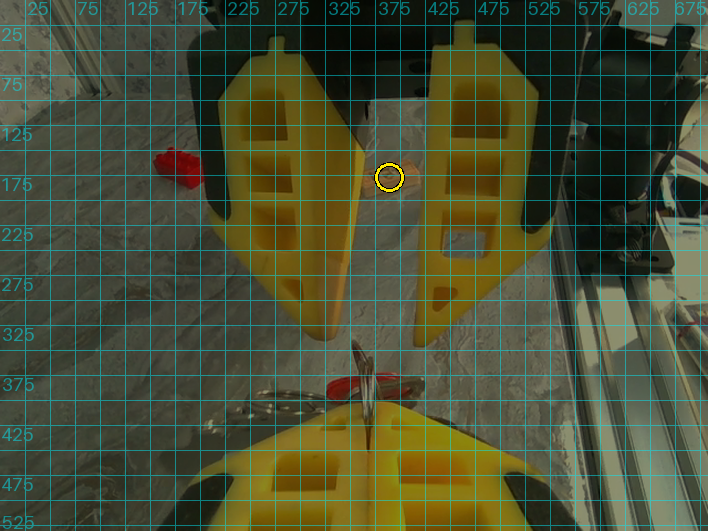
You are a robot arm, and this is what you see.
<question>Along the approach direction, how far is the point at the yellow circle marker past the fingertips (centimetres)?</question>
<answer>37.2 cm</answer>
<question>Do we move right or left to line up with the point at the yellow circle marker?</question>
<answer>Right</answer>
